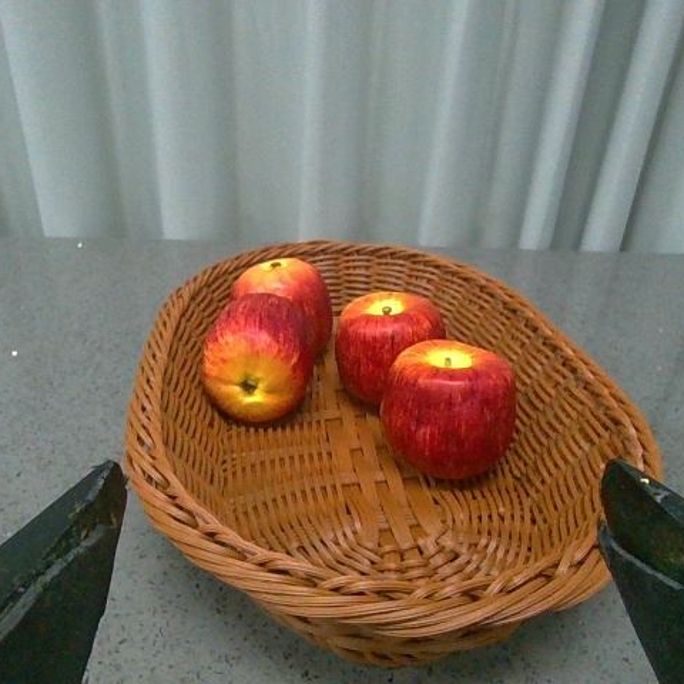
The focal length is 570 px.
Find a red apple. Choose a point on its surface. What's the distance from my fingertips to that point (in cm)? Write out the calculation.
Where the fingertips would meet: at (352, 470), depth ≈ 10.2 cm
Red apple: at (257, 348), depth ≈ 31.1 cm
Ahead = object depth − fingertip depth = 31.1 − 10.2 = 20.9 cm
Right of the fingertips ≈ -3.4 cm
Down from the fingertips ≈ -2.3 cm
Distance = √(ahead² + right² + down²) = √(20.9² + (-3.4)² + (-2.3)²) = 21.3 cm
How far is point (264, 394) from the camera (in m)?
0.322
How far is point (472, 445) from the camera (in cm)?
27.6
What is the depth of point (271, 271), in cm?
37.8
